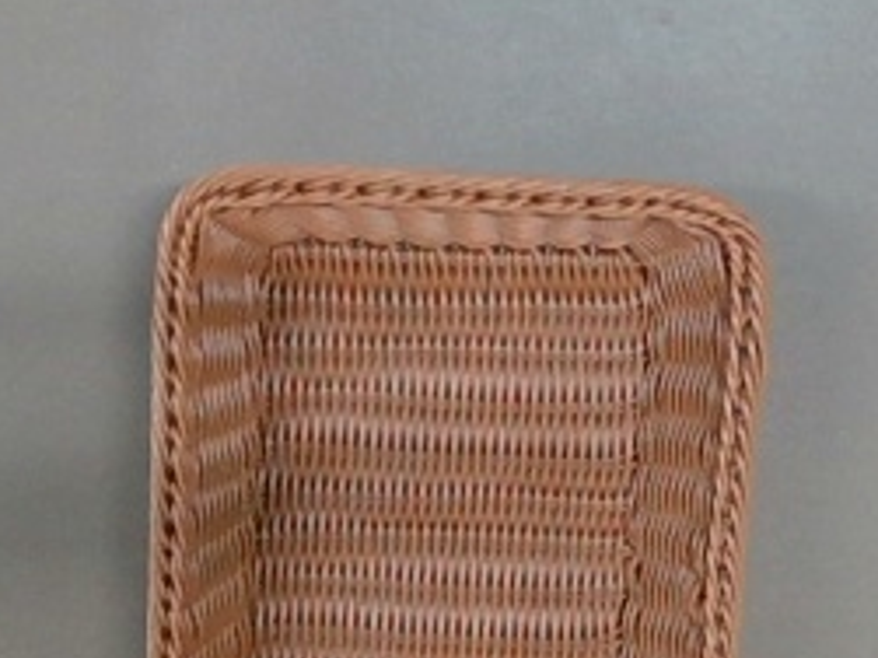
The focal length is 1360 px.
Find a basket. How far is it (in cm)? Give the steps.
Position in the image: (452, 404)
Edge pixels: (154, 558), (734, 584)
Apparent span = sqrt((734 - 154)**2 + (584 - 558)**2) = 581 px
True span ~ 24.0 cm
Distance from the camera = focal length * true span / apparent span = 1360 * 24.0 / 581 = 56.2 cm
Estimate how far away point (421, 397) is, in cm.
60.2
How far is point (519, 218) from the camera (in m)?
0.57
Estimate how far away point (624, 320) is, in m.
0.60
